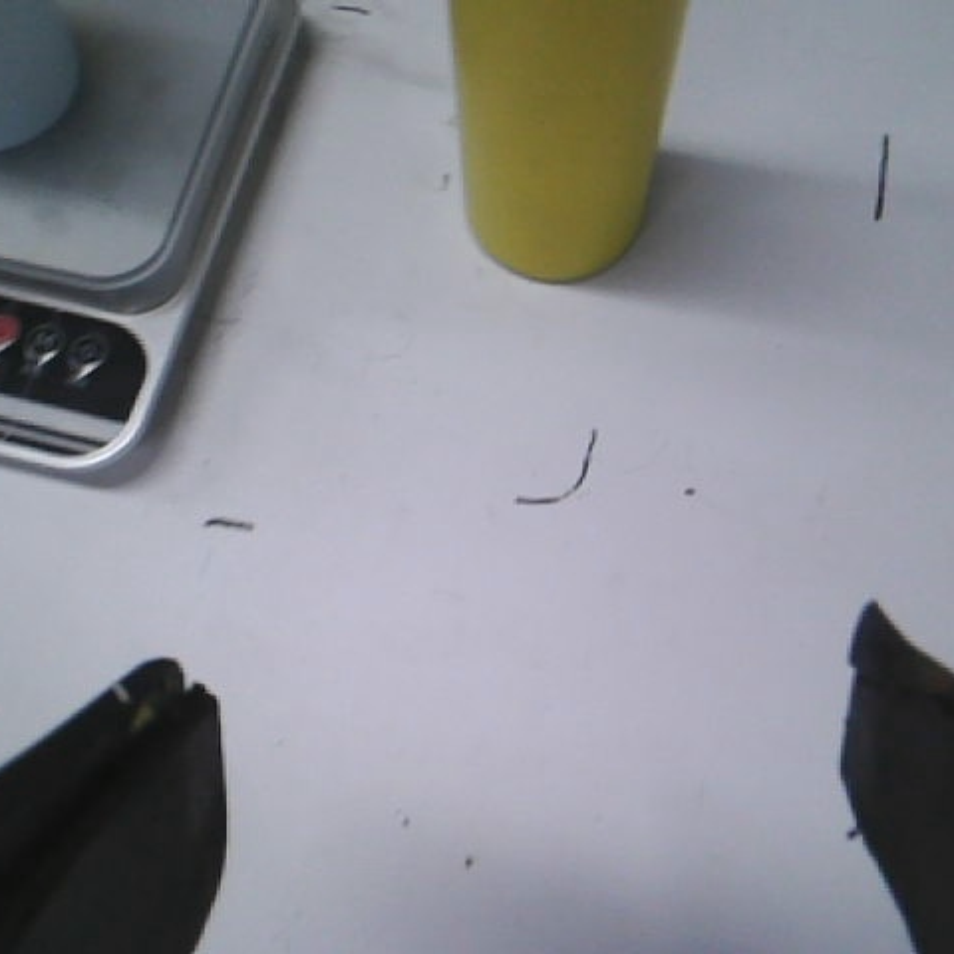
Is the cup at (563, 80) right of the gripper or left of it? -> Right.
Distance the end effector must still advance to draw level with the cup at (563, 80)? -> 17.3 cm.
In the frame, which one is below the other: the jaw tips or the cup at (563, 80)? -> The jaw tips.
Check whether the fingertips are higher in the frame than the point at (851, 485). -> No.
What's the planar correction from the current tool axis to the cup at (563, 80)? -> 1.0 cm to the right, then 7.2 cm up.
